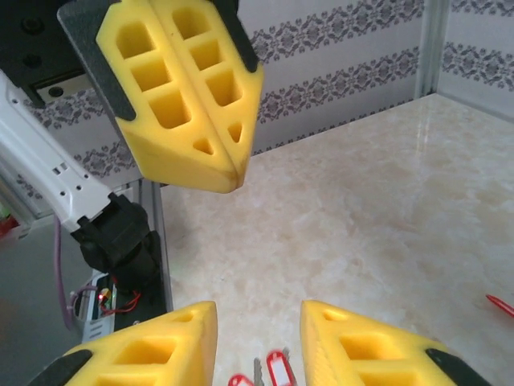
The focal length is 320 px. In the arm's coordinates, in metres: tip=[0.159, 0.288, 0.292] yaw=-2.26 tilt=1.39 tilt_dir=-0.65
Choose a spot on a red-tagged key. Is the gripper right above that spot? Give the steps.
Red-tagged key: at (281, 373)
Spot straight below the gripper: below the image
Offset right in the image: about -0.030 m
Offset up in the image: about 0.109 m
Image right, in the arm's axes = (cos(yaw), sin(yaw)) = (cos(-2.26), sin(-2.26)) = (-0.636, -0.772)
Image up, in the arm's axes = (-sin(yaw), cos(yaw)) = (0.772, -0.636)
Move = offset right * image right + offset up * image up = -0.030 * (-0.636, -0.772) + 0.109 * (0.772, -0.636) = (0.103, -0.046) m
New position = tip + move = (0.159, 0.288) + (0.103, -0.046) = (0.262, 0.242) m
Distance to move = sqrt(0.103^2 + (-0.046)^2) = 0.113 m
Lined up (within 0.02 m)? 0.113 >= 0.02, so no
